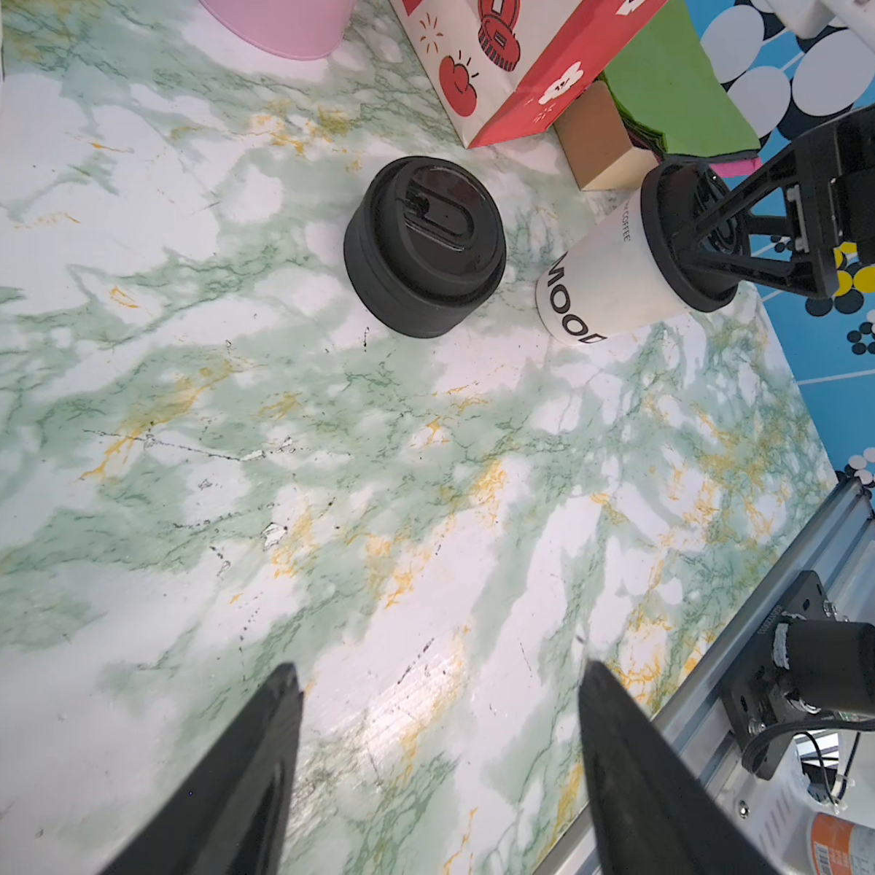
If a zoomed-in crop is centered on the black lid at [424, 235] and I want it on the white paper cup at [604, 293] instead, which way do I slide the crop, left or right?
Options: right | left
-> right
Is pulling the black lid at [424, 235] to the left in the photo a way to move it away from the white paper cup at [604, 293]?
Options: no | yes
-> yes
